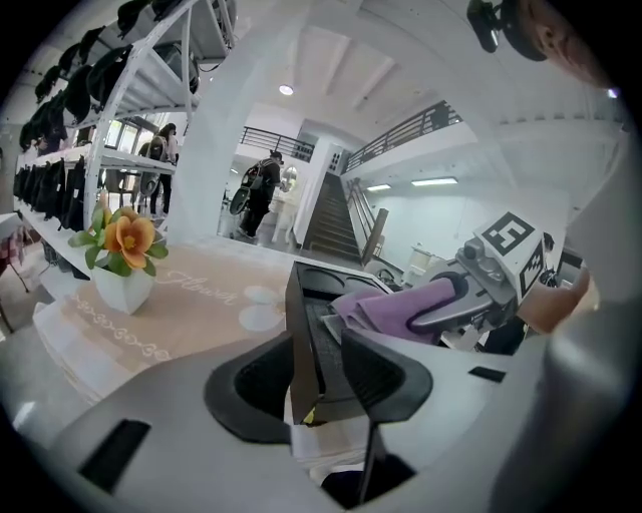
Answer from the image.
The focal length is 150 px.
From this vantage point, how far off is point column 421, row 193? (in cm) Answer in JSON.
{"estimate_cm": 325.4}

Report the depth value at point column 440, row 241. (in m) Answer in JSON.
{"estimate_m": 2.695}

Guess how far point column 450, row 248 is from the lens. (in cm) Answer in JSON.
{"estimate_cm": 247.6}

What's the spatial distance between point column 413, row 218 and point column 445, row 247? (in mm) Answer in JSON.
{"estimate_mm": 1167}

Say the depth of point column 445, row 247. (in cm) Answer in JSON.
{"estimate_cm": 258.0}

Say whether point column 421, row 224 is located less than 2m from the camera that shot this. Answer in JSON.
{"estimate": false}

